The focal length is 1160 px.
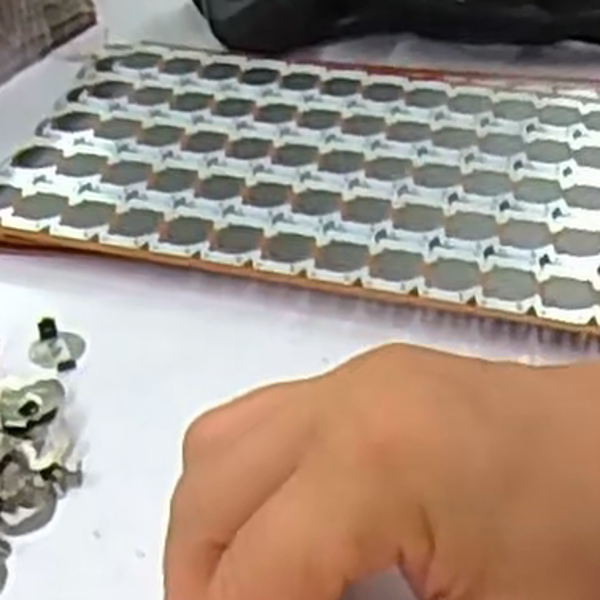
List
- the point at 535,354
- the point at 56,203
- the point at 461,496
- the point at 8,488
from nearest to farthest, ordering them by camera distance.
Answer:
the point at 461,496 < the point at 8,488 < the point at 535,354 < the point at 56,203

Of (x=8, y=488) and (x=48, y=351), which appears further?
(x=48, y=351)

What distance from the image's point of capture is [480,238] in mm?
385

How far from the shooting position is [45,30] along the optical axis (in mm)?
528

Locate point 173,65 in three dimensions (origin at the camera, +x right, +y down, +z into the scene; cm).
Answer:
(-5.5, -10.2, 49.9)

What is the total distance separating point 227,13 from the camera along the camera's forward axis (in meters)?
0.502

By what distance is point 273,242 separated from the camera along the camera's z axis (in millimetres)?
385

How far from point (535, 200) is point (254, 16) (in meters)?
0.169

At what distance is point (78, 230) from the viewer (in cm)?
39.3

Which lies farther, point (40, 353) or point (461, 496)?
point (40, 353)

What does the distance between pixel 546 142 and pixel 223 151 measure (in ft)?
0.406

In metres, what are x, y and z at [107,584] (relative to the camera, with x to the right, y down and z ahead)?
(-0.046, 0.068, 0.290)

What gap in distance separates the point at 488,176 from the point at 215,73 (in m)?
0.139

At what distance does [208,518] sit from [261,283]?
138 mm

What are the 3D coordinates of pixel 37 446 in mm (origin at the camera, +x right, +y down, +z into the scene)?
(-71, 39, 323)

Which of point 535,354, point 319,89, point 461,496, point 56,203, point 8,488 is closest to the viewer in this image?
point 461,496

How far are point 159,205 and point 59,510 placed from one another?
0.131 metres

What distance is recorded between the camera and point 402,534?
220 mm

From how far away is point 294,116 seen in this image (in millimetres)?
457

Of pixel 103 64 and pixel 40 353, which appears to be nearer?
pixel 40 353

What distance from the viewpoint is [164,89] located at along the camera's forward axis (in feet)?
1.575

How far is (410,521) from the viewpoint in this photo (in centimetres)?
22.0
